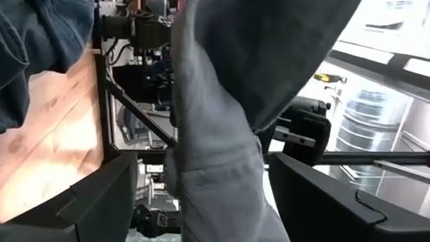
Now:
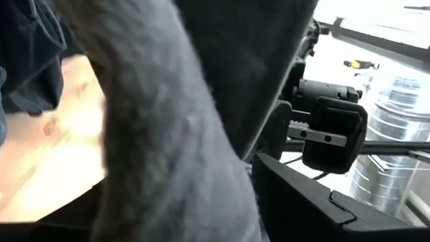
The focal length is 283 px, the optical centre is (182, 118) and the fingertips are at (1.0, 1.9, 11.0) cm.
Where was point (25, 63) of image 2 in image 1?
out of view
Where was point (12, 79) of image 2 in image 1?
out of view
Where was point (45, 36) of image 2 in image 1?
[6, 52]
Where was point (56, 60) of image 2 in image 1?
[21, 76]
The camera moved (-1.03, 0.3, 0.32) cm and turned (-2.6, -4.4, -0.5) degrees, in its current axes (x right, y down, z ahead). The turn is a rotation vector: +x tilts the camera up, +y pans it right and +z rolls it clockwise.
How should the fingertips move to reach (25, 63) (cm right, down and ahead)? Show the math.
In image 1: out of view, so can't triangulate
Depth ≈ 22.0 cm
Right of the camera ≈ -12.4 cm
Down from the camera ≈ -4.4 cm
Offset = (right, down, depth) − fingertips = (-12.4, -4.4, 22.0) − (1.0, 1.9, 11.0) = (-13.4, -6.3, 11.0) cm
Between the fingers? no
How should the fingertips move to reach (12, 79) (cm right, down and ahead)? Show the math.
In image 1: out of view, so can't triangulate
Depth ≈ 22.4 cm
Right of the camera = (x − centre x) × depth / focal length = (12 − 182) × 22.4 / 283 = -13.5 cm
Down from the camera = (y − centre y) × depth / focal length = (79 − 118) × 22.4 / 283 = -3.1 cm
Offset = (right, down, depth) − fingertips = (-13.5, -3.1, 22.4) − (1.0, 1.9, 11.0) = (-14.5, -5.0, 11.4) cm
Between the fingers? no
